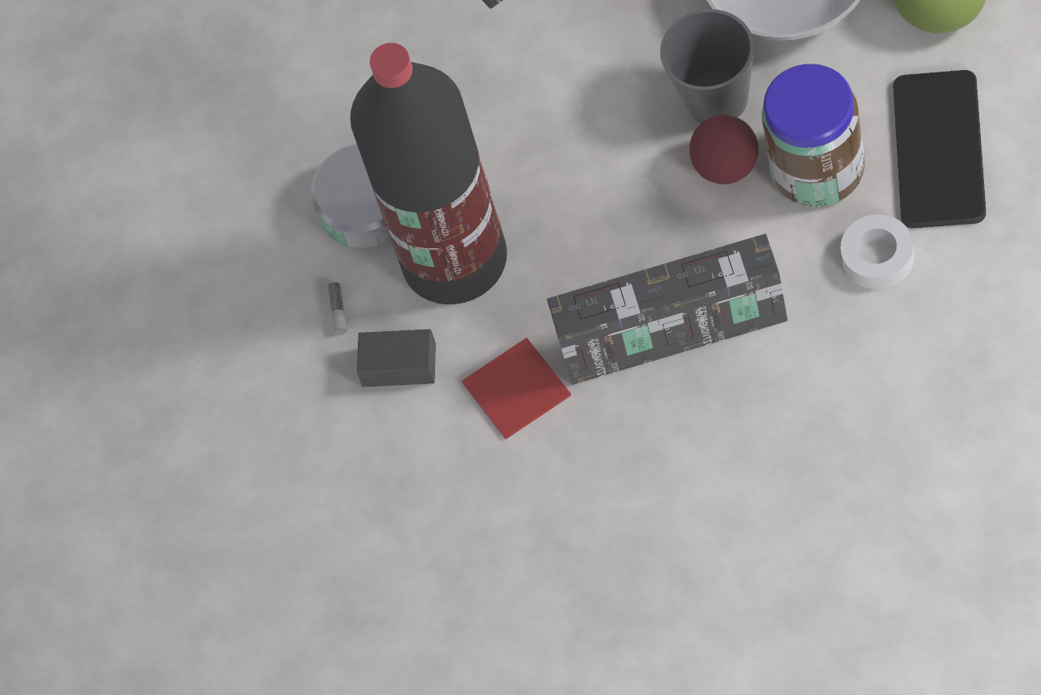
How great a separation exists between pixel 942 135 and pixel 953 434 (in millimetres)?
266

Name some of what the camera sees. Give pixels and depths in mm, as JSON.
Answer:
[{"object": "battery", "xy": [337, 308], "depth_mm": 3177}, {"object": "ball", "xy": [723, 149], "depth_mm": 3145}]

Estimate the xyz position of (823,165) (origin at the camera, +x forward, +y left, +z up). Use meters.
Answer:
(3.105, -0.241, 0.144)

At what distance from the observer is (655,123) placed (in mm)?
3226

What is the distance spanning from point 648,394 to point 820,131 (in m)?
0.25

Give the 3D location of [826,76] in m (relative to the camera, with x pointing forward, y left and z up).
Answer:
(3.097, -0.242, 0.214)

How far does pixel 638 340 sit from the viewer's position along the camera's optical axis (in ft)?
10.14

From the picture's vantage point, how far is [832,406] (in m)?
3.09

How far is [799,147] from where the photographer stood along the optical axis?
308.9cm

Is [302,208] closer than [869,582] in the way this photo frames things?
No

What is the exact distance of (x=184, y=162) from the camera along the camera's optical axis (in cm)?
327.3

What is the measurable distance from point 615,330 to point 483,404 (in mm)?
133

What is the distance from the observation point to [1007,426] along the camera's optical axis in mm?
3057

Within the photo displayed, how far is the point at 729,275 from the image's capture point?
305.8 centimetres

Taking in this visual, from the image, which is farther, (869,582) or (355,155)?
(355,155)

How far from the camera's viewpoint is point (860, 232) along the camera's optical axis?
123.29 inches

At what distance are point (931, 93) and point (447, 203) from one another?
43.3 centimetres

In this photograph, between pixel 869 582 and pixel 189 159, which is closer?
pixel 869 582
